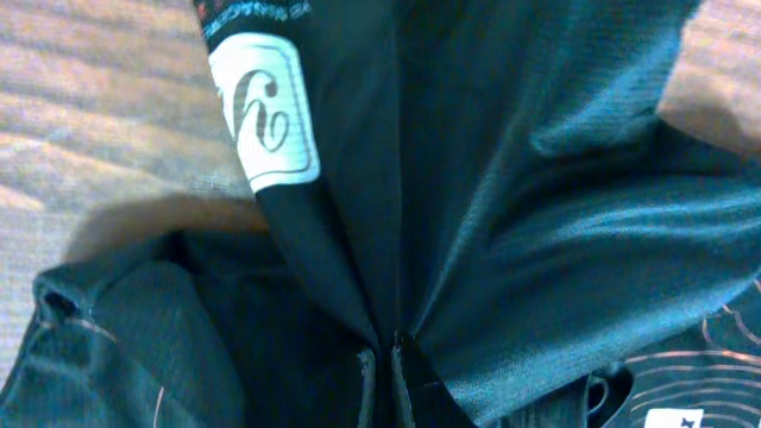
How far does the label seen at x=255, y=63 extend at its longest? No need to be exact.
42 mm.
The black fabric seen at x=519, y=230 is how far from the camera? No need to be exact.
127 mm.
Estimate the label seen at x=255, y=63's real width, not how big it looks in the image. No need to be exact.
23 mm.
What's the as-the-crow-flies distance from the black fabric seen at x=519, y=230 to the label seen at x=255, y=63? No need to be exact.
95 mm.
